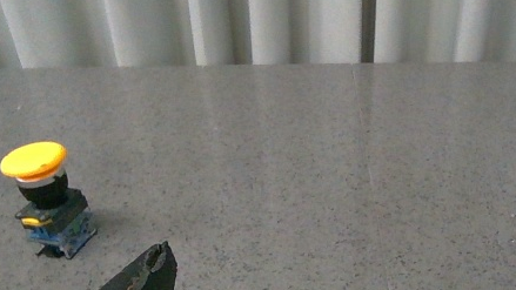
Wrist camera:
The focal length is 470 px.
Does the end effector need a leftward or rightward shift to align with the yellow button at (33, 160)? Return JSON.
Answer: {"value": "left"}
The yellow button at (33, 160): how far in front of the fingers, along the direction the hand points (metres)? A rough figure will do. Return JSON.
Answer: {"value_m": 0.18}
